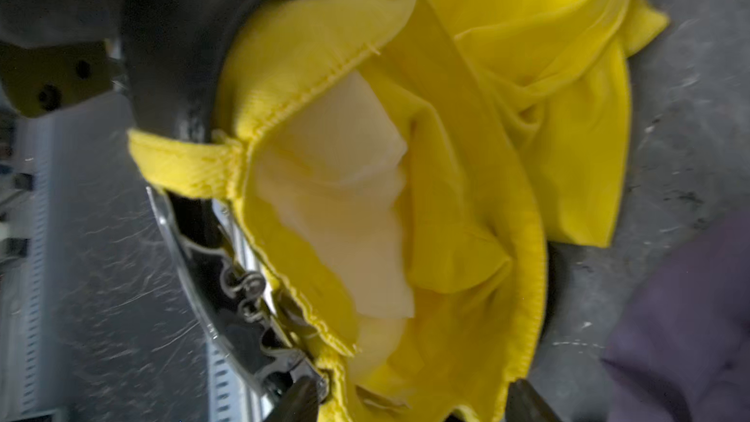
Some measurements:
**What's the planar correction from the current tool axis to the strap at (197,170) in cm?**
Left by 5.4 cm / up by 6.0 cm.

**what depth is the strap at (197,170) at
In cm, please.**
7.8 cm.

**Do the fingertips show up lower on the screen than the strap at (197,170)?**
Yes.

